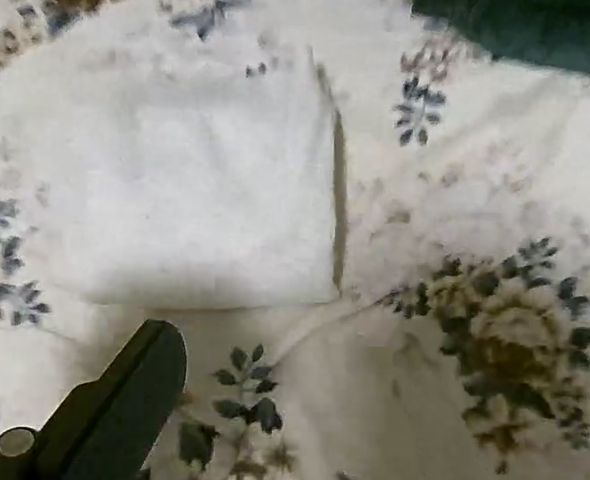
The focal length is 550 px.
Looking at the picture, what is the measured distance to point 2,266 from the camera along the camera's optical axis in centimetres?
44.0

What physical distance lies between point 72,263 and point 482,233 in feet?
1.12

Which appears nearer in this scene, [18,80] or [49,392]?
[49,392]

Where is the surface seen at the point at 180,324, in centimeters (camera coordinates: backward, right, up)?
(-41.2, -8.9, -6.5)

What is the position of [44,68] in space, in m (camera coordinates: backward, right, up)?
(-0.541, -0.285, 0.176)

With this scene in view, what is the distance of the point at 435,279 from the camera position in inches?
16.17

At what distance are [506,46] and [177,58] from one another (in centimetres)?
33.8

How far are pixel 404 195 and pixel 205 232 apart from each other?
0.540 feet

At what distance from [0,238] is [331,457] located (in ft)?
1.12

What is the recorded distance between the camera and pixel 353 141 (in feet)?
1.55

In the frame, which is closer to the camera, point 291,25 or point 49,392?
point 49,392

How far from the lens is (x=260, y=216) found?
417 millimetres

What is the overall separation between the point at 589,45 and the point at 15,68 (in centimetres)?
62.9

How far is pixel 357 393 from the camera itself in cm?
37.9

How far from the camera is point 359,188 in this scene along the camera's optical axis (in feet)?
1.48

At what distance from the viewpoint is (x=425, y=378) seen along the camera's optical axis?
1.242 ft

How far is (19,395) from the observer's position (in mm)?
390

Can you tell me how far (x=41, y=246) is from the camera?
1.465ft

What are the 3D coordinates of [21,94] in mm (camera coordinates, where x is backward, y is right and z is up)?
(-527, -304, 143)

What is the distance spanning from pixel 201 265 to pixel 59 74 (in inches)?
11.38
